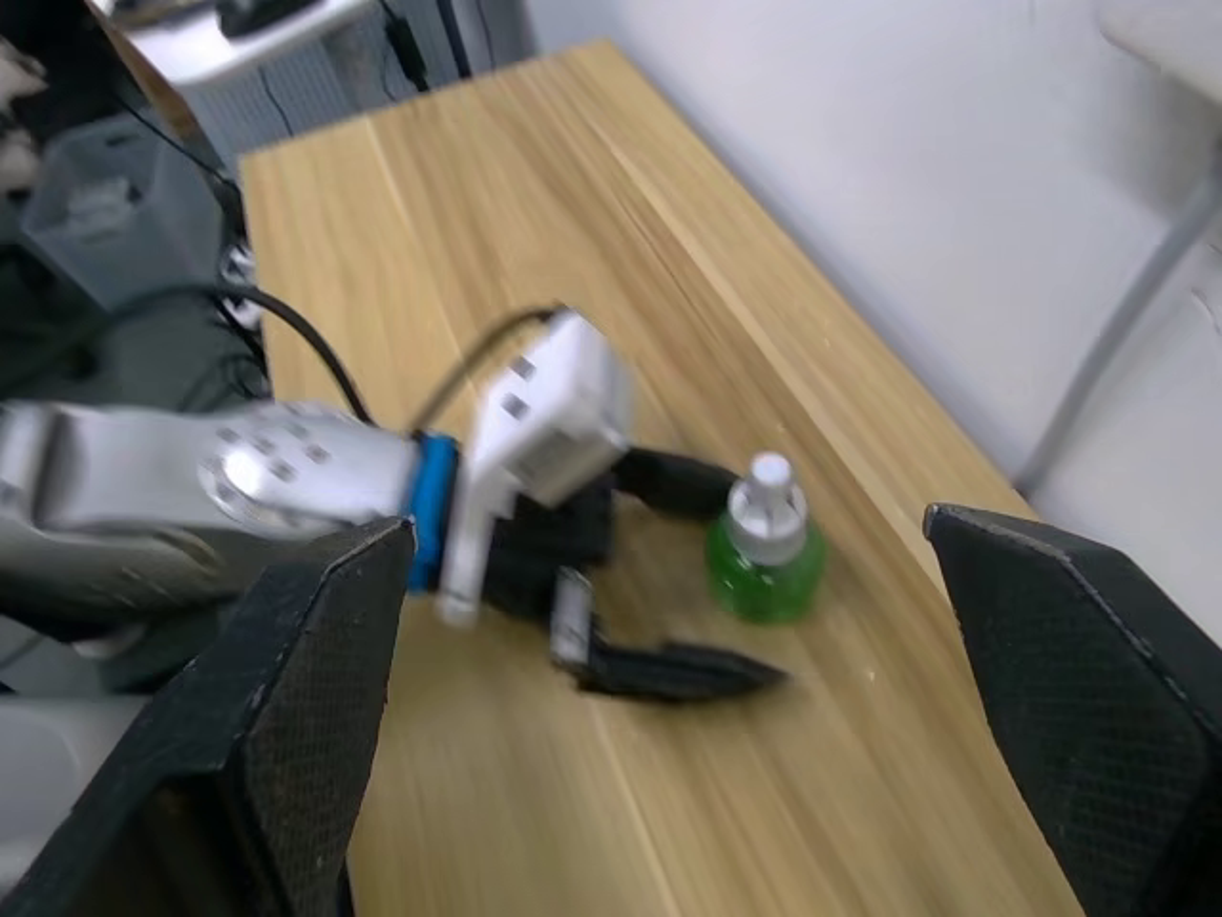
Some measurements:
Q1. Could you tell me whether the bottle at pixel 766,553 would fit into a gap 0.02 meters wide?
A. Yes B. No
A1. B.

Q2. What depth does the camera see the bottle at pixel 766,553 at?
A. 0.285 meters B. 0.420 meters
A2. A.

